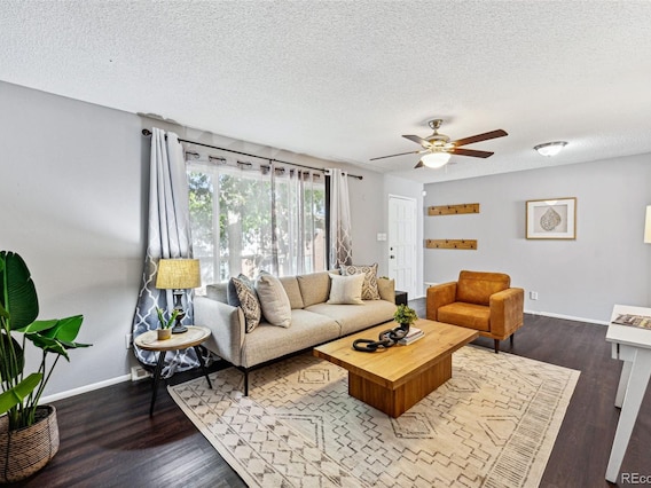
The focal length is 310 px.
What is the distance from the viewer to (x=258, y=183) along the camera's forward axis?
3730 millimetres

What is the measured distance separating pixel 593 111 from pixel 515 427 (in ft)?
9.09

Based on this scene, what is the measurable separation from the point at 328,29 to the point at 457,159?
131 inches

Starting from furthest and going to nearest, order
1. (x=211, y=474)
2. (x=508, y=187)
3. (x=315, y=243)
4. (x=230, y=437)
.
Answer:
(x=508, y=187) → (x=315, y=243) → (x=230, y=437) → (x=211, y=474)

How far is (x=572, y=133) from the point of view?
10.9 feet

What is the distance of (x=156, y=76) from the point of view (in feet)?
7.15

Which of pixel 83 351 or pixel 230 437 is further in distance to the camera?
pixel 83 351

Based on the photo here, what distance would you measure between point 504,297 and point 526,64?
2.23m

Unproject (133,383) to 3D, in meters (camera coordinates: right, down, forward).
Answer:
(-1.72, 1.25, 2.78)

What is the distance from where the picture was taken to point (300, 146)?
3849 millimetres

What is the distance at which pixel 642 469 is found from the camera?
1692mm

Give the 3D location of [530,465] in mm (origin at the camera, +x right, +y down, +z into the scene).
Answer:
(1162, 1258, 1732)

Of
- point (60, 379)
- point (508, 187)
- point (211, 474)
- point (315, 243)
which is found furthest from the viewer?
point (508, 187)

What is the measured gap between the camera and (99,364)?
2682mm

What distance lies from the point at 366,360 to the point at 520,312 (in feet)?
8.25

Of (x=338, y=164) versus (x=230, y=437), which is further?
(x=338, y=164)

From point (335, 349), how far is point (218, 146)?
8.23 ft

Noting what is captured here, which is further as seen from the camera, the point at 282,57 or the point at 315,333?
the point at 315,333

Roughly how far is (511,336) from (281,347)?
108 inches

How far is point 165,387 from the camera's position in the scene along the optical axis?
2.71 m

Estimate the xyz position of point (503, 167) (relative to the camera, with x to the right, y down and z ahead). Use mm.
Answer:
(2891, -1236, 4951)

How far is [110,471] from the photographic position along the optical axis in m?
1.75

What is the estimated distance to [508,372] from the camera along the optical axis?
9.44 feet
